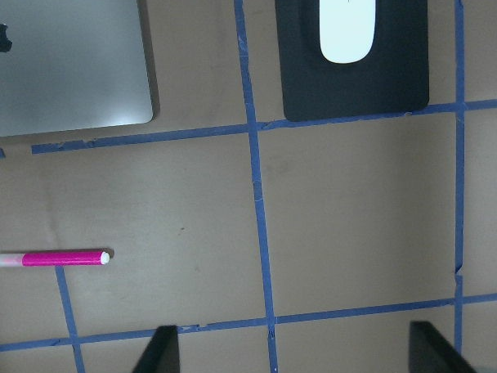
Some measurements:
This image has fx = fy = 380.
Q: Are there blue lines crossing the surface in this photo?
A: Yes, blue lines cross the surface and form a grid.
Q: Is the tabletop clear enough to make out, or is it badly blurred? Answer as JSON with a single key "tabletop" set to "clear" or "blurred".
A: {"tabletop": "clear"}
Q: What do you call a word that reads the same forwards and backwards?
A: A palindrome
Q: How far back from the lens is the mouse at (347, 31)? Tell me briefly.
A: 401 mm, roughly.
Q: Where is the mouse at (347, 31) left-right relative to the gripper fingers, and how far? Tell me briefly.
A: Just about 76 mm right.
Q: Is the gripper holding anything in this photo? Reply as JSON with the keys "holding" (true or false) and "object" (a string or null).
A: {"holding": false, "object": null}
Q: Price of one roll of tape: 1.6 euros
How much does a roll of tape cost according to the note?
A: 1.6 euros
